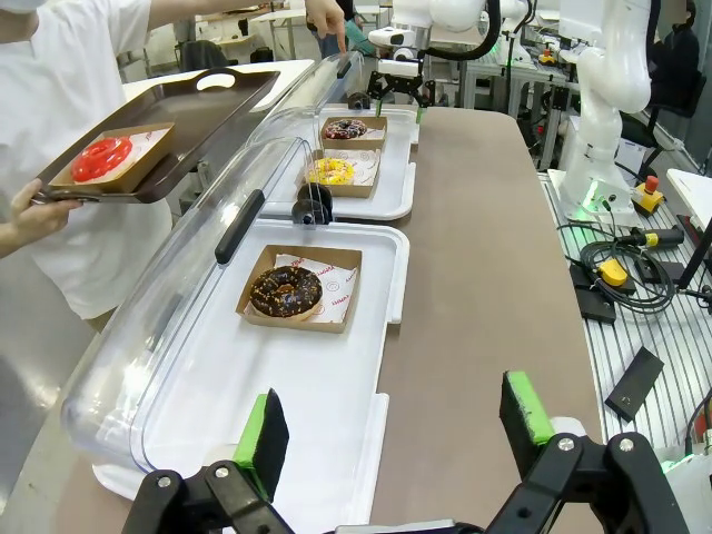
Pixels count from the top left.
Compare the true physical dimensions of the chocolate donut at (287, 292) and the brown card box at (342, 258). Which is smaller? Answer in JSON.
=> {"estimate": "chocolate donut"}
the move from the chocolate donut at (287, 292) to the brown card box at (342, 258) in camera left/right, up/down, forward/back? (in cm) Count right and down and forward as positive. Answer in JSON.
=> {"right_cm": 6.8, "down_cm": -4.4, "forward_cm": 5.0}
